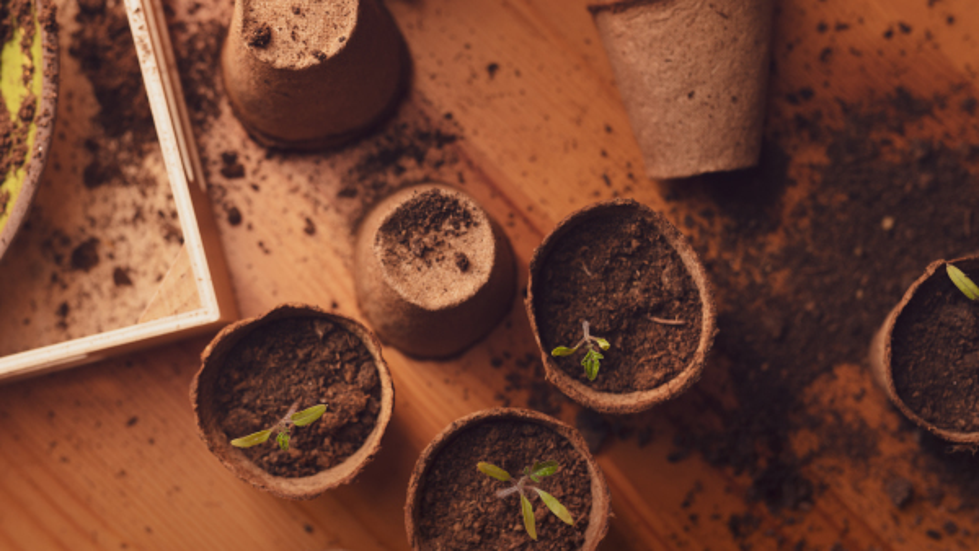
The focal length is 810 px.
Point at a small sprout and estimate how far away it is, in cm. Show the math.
Location: (283, 427)
Edge pixels: (237, 447), (325, 408)
Apparent span = sqrt((325 - 237)^2 + (447 - 408)^2) = 96 px
True span: about 3.3 cm
Depth = focal length * true span / apparent span = 810 * 3.3 / 96 = 27.8 cm
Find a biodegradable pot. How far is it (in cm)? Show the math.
Location: (692, 271)
Edge pixels: (609, 201), (638, 409)
Apparent span = sqrt((638 - 609)^2 + (409 - 201)^2) = 210 px
True span: about 7.6 cm
Depth = focal length * true span / apparent span = 810 * 7.6 / 210 = 29.3 cm
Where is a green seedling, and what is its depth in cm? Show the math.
Location: (529, 491)
Edge pixels: (480, 462), (573, 524)
Apparent span = sqrt((573 - 480)^2 + (524 - 462)^2) = 112 px
True span: about 3.8 cm
Depth = focal length * true span / apparent span = 810 * 3.8 / 112 = 27.5 cm
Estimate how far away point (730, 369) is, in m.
0.332
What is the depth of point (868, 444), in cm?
33.1
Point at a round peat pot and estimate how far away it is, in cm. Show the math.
Location: (620, 307)
Edge pixels: (591, 206), (651, 406)
Apparent span = sqrt((651 - 591)^2 + (406 - 206)^2) = 209 px
True span: about 7.7 cm
Depth = focal length * true span / apparent span = 810 * 7.7 / 209 = 29.8 cm
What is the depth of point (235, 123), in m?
0.336
